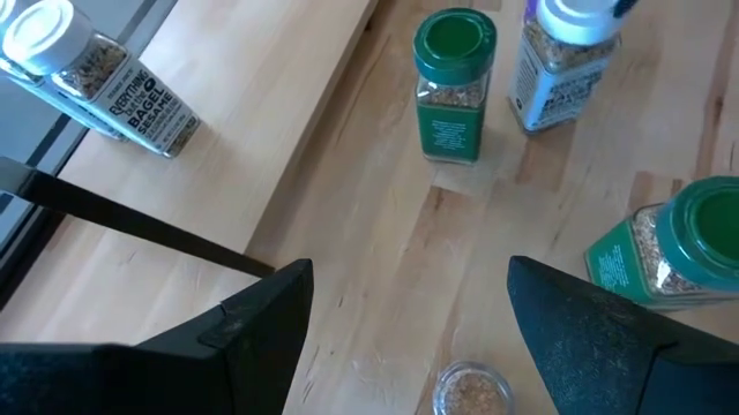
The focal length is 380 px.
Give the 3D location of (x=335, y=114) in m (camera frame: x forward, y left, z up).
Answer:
(0.329, 0.032, 0.085)

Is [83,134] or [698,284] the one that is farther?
[83,134]

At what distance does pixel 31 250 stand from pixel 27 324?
0.07 m

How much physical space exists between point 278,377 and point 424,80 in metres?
0.18

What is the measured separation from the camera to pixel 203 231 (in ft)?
0.85

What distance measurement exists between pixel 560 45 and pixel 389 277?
0.586 ft

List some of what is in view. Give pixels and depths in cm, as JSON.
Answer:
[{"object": "small tan-topped jar", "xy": [473, 393], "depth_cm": 18.1}]

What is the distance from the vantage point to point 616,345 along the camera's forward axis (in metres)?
0.06

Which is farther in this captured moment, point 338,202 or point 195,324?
point 338,202

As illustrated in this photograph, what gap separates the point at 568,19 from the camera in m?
0.19

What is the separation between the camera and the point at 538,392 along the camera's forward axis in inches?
8.85

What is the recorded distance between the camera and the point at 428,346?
24.6 cm

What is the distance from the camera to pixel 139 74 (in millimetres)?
239

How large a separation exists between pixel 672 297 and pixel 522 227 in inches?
4.17

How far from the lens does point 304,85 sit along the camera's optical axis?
0.29m

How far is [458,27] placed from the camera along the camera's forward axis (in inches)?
7.83

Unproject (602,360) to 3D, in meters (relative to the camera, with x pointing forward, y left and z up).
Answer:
(0.068, -0.042, -0.027)

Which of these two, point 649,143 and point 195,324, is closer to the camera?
point 195,324
